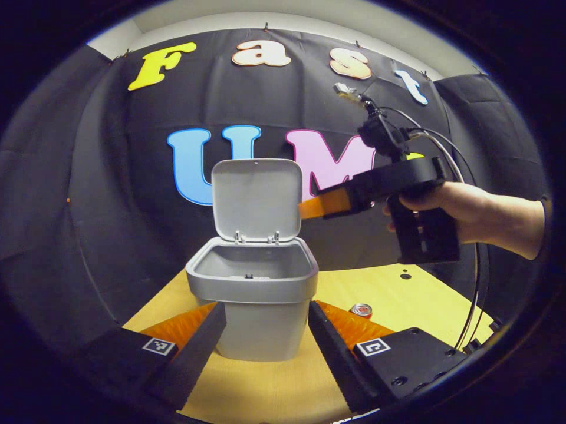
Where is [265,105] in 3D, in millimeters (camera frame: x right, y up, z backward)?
(-54, 416, -550)

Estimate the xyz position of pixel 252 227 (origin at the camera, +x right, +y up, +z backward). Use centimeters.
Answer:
(-6.9, -4.0, -41.5)

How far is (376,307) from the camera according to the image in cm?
51.8

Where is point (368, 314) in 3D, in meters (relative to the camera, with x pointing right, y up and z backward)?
(0.217, -0.280, -0.363)

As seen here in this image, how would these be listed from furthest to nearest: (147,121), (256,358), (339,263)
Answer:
1. (339,263)
2. (147,121)
3. (256,358)

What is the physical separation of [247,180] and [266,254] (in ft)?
0.641

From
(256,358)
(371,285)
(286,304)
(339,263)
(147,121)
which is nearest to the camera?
(286,304)

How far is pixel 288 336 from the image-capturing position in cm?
26.8

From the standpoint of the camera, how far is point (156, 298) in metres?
0.479

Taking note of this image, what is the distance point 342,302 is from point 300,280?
45.3 centimetres

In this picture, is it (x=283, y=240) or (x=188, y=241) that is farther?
(x=188, y=241)

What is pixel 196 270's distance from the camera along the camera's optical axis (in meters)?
0.264

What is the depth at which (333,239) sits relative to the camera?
73.7cm

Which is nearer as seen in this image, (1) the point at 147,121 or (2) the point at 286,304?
(2) the point at 286,304

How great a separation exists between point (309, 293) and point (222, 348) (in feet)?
0.828

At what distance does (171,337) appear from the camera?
0.071 m

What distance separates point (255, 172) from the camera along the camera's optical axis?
37.8 centimetres

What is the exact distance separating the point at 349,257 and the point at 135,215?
95.2 centimetres

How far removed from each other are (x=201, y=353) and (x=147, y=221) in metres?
0.759

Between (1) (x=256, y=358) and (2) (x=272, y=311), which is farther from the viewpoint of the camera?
(1) (x=256, y=358)

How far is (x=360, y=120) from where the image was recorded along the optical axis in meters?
0.582

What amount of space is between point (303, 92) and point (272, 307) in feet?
2.351

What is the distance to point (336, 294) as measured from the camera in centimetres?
61.6
